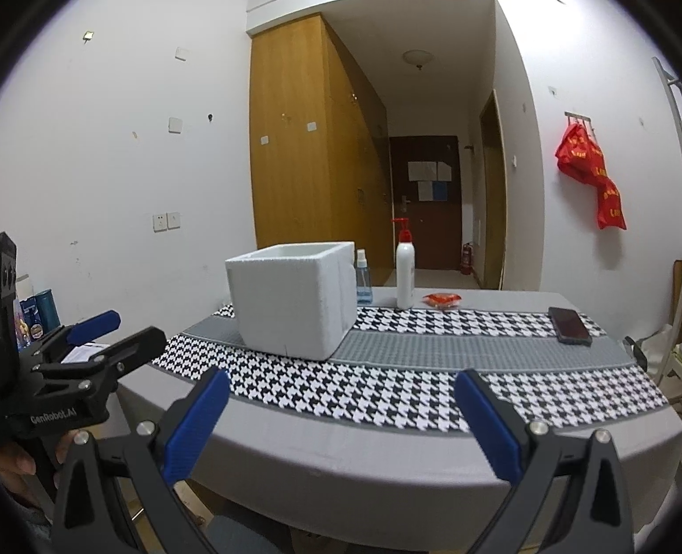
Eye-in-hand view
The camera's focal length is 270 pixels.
Relative to the camera, the surface at [396, 134] sits at a depth of 3.68 metres.
The real-world distance between the surface at [384, 478] and the surface at [396, 134] is approximately 4.30 metres.
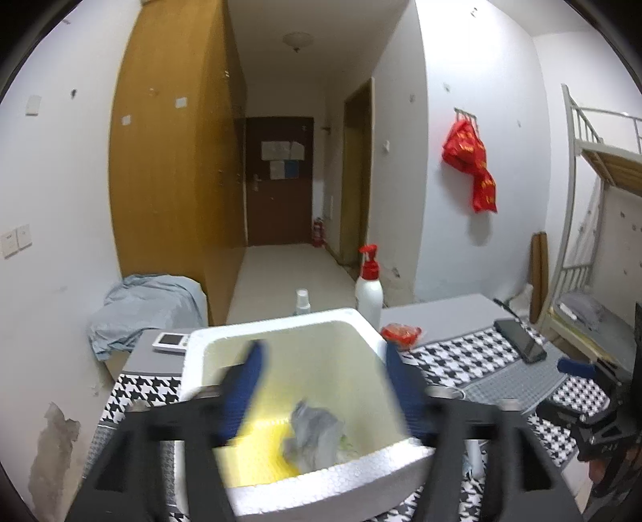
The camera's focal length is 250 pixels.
Relative to the camera, the surface at [313, 174] sits at a depth of 3.61 metres.
The real-world distance between the surface at [412, 479] and the surface at [281, 316] is approximately 1.91 metres.
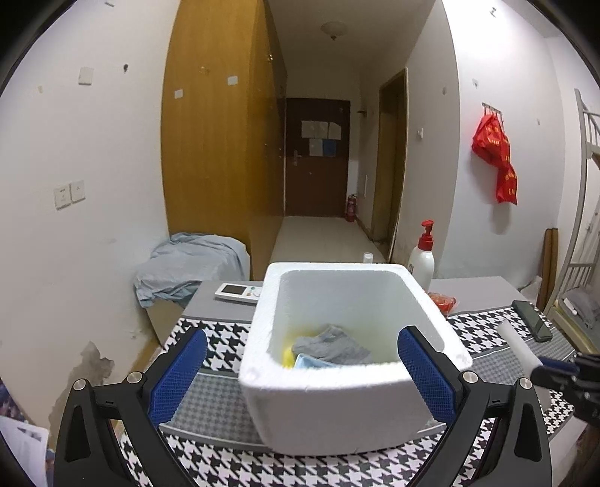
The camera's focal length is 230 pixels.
Relative to the camera, the surface at [378, 194] sits at a depth of 2.70 metres.
The real-world distance between the surface at [237, 439] and the surface at [443, 188] is approximately 1.65 metres.
